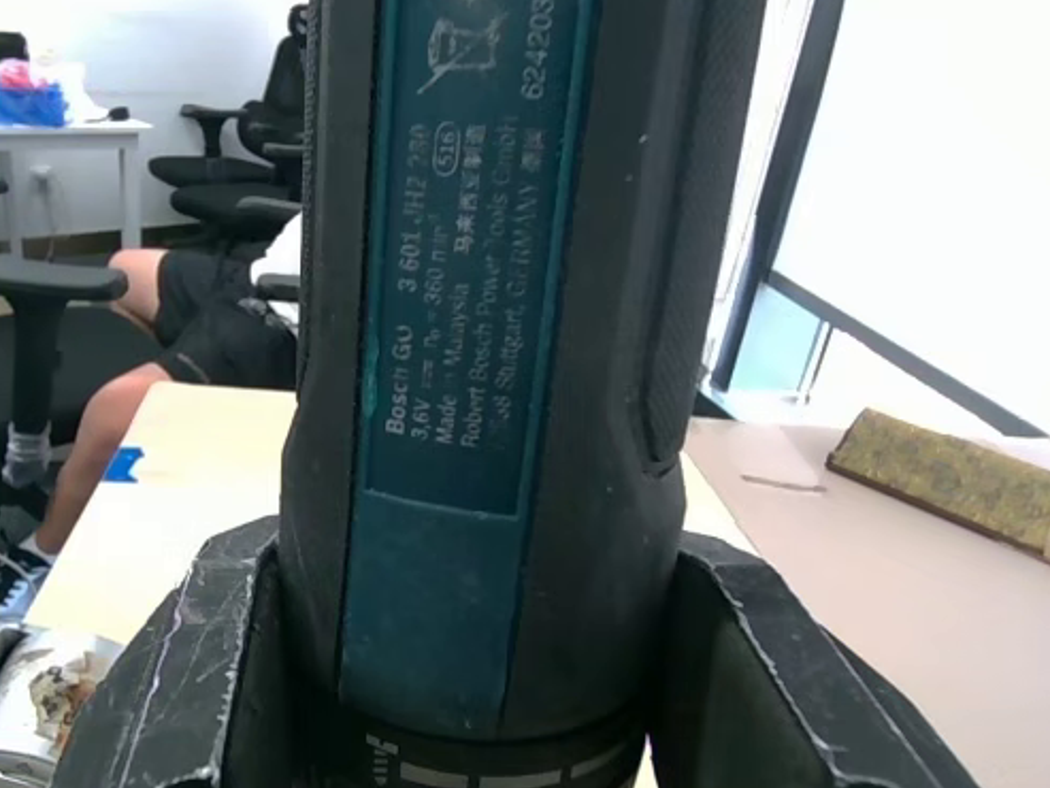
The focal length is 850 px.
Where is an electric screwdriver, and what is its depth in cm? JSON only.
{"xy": [527, 107], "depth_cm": 5.8}
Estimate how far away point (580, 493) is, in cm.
6.4
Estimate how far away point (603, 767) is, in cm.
7.8
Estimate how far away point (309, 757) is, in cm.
8.1
